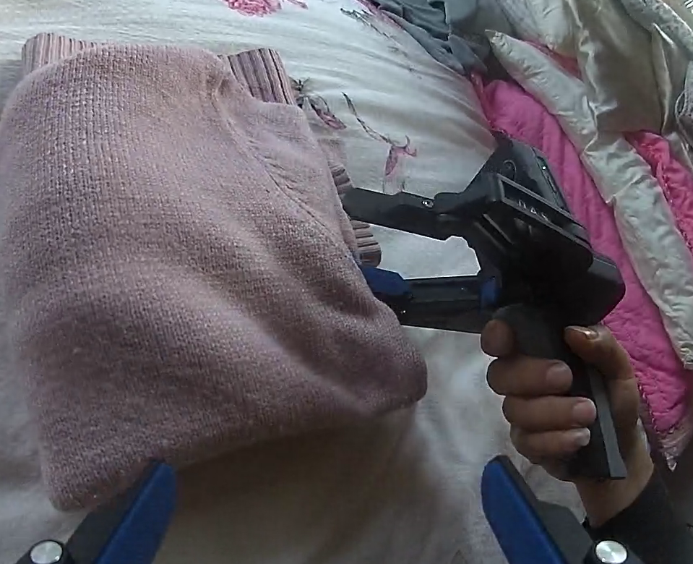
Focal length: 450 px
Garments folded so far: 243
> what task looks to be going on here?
Someone seems to be folding or handling a knitted garment on a bed using hand-held grippers.
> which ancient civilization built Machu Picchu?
The Inca
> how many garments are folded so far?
243 garments
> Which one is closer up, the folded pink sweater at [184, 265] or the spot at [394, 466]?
the folded pink sweater at [184, 265]
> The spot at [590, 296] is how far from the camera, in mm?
233 mm
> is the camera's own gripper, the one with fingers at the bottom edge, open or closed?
It's open, with its two blue-tipped fingers spread apart.
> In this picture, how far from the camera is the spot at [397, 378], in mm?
246 mm
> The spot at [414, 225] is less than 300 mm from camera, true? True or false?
true
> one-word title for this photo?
Laundry
